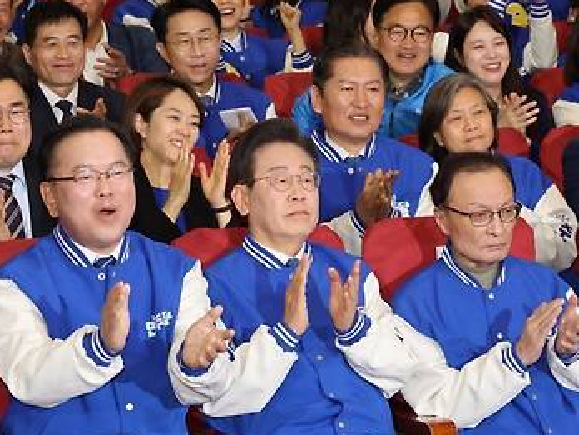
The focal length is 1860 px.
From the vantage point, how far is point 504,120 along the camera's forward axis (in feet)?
17.5

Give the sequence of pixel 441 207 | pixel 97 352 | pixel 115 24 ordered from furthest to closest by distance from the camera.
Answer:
pixel 115 24 → pixel 441 207 → pixel 97 352

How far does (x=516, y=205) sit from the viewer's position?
398 cm

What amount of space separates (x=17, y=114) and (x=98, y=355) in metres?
1.09

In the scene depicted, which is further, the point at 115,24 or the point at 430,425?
the point at 115,24

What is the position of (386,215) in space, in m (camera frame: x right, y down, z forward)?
(0.24, 0.00, 4.55)

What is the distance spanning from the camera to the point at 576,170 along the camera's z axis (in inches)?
193

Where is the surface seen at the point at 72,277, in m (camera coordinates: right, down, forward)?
(-0.42, 0.12, 3.63)

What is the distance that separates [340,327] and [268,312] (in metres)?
0.20

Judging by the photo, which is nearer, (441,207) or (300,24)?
(441,207)

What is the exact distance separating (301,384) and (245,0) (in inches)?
108

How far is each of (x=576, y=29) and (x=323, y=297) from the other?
7.11 feet

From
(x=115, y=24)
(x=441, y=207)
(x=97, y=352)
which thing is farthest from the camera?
(x=115, y=24)

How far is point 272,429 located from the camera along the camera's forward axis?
3744 mm

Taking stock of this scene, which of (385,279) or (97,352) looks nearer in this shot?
(97,352)

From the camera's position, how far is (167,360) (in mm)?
3631

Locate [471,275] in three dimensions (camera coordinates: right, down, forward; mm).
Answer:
(389, 124, 3976)

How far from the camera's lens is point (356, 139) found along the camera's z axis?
188 inches

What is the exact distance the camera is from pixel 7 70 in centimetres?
439

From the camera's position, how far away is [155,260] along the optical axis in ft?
12.1

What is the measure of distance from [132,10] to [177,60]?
1186 mm

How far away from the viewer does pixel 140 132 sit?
15.1 ft

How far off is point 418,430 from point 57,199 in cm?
86
